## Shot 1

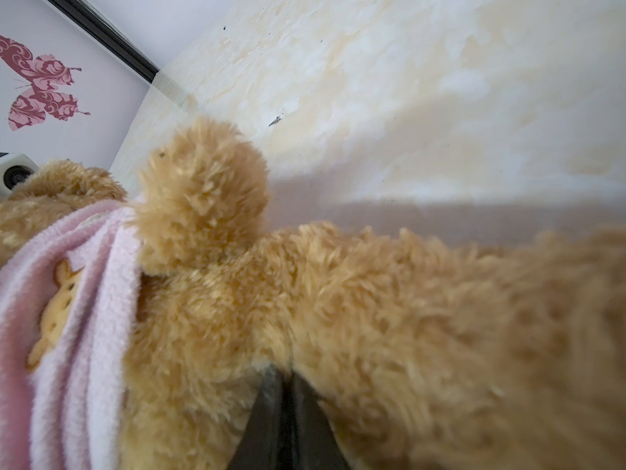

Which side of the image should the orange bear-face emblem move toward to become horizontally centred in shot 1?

Right.

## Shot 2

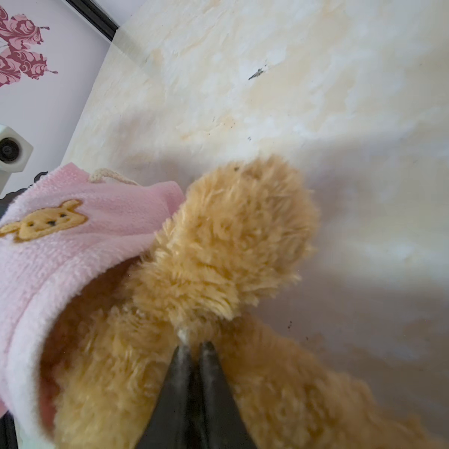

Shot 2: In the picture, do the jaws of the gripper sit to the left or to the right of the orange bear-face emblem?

Right.

